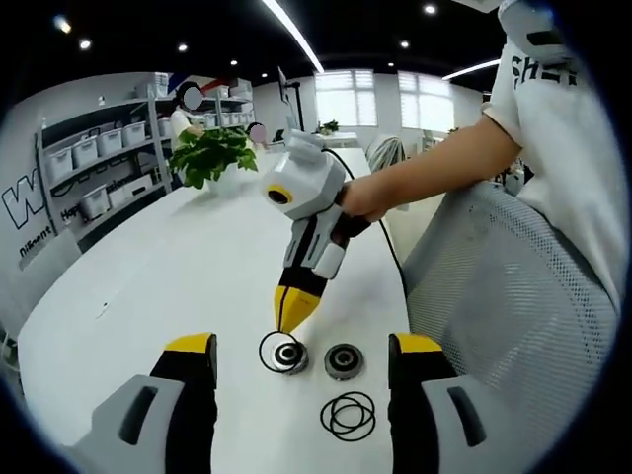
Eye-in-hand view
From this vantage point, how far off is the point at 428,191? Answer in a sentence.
Measured from the camera, the point at 428,191 is 24.1 cm away.
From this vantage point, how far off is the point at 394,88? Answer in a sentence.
Measured from the camera, the point at 394,88 is 412.3 cm away.
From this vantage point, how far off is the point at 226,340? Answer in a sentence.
Measured from the camera, the point at 226,340 is 24.3 cm away.
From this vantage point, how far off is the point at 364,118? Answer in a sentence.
Measured from the camera, the point at 364,118 is 473.2 cm away.
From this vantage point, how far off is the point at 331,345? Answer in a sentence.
Measured from the camera, the point at 331,345 is 23.2 cm away.
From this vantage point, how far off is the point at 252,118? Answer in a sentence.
Measured from the camera, the point at 252,118 is 393.6 cm away.
